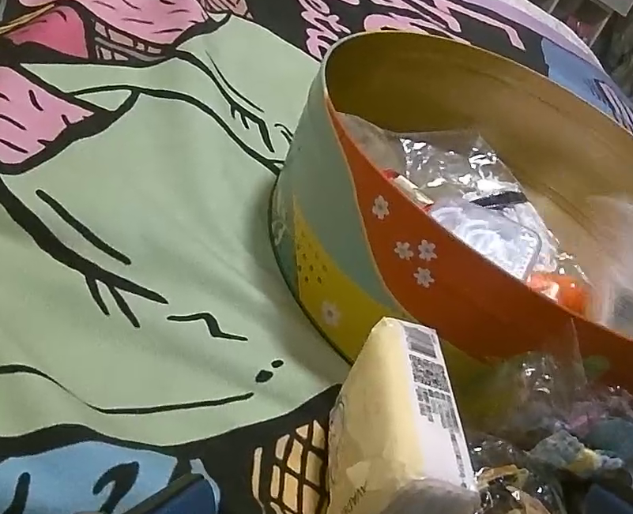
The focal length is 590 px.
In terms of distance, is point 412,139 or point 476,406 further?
point 412,139

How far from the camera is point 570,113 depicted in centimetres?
39.2

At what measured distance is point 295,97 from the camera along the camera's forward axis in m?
0.411

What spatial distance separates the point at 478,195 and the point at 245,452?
228 mm

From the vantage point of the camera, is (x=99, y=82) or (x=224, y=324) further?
(x=99, y=82)

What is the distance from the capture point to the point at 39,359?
194 mm

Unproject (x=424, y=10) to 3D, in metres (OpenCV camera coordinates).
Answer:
(0.121, -0.306, 0.674)

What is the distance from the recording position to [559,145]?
0.402 meters

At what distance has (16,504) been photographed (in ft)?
0.471

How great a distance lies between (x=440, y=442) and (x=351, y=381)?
0.175ft

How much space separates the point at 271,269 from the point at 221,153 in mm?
86

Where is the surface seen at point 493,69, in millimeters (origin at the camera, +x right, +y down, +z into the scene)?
(120, -137, 393)

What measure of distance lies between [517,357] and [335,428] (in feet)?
0.235

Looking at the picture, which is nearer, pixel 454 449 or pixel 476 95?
pixel 454 449

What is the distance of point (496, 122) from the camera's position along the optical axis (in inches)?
16.12

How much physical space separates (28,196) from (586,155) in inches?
14.14

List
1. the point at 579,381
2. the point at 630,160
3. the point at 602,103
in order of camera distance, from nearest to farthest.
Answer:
the point at 579,381 → the point at 630,160 → the point at 602,103

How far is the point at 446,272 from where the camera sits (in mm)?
206

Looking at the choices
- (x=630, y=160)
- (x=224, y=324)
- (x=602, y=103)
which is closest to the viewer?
(x=224, y=324)

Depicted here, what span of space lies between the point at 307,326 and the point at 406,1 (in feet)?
1.842

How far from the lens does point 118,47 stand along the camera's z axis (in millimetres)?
369

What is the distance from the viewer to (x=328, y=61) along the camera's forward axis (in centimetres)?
28.4

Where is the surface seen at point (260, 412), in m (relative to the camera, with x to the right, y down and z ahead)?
(-0.022, 0.057, 0.215)
